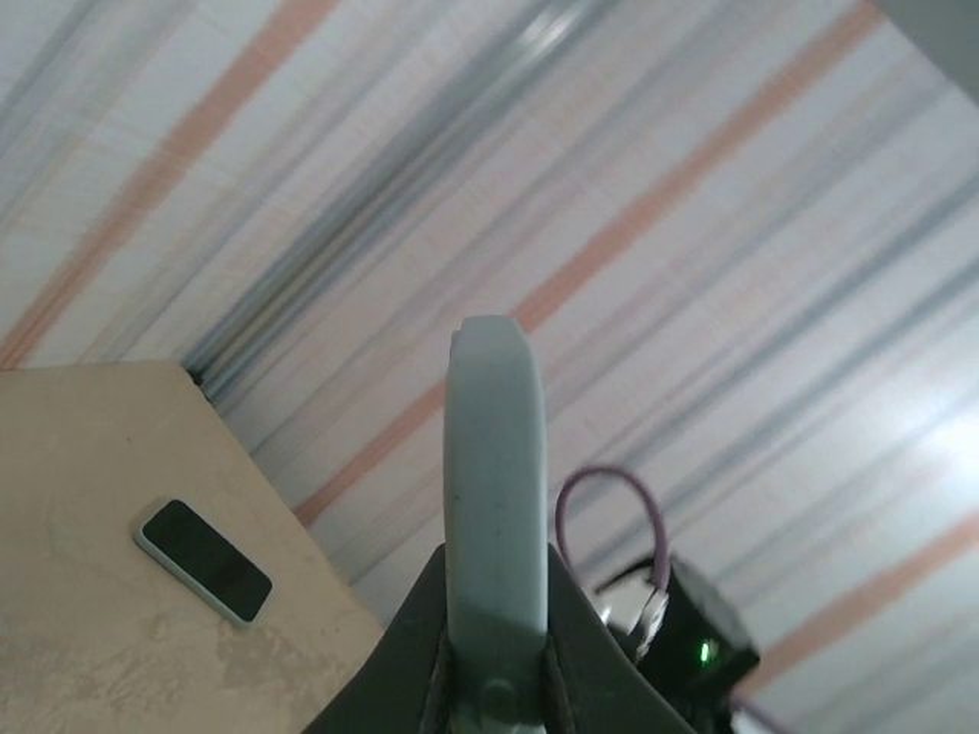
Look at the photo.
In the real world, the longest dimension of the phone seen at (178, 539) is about 15 cm.
